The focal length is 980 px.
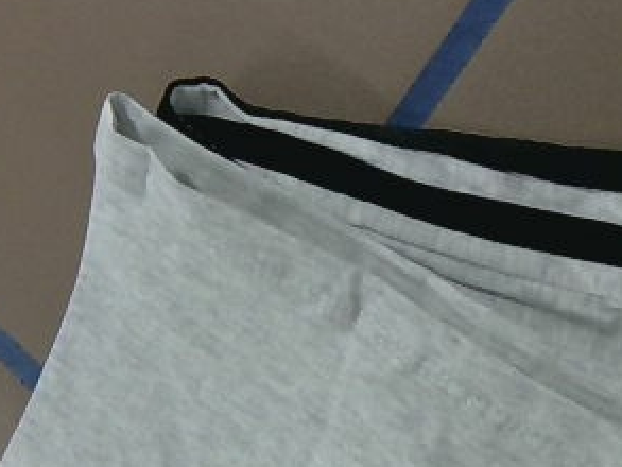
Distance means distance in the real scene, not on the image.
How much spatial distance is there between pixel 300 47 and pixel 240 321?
87 millimetres

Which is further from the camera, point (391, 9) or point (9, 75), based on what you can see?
point (9, 75)

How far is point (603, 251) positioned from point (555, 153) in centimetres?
3.1

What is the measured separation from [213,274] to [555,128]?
0.113 meters

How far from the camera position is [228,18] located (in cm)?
31.6

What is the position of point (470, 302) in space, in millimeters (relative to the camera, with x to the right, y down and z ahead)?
(44, 19, 270)

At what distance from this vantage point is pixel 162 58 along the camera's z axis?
0.328 m

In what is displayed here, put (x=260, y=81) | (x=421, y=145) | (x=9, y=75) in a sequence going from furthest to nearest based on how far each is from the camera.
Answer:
(x=9, y=75) > (x=260, y=81) > (x=421, y=145)

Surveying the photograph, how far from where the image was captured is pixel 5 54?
356 millimetres

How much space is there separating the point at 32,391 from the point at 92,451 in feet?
0.109

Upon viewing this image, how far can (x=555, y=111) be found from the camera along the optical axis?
0.271m

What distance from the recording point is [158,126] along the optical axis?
297 mm

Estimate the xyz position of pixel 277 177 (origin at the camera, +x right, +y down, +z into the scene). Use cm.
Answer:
(-1.0, -1.7, 30.1)

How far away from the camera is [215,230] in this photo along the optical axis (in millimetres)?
298

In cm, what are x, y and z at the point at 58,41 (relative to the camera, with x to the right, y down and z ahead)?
(-8.5, -6.5, 34.6)

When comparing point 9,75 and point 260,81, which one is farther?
point 9,75

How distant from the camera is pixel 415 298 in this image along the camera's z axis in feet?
0.909

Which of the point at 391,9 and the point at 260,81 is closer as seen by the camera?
the point at 391,9

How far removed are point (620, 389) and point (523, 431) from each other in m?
0.030

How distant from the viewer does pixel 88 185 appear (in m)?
0.343

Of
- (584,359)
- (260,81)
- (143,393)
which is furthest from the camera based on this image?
(143,393)

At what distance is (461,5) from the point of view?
0.282m

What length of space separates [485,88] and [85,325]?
0.513ft
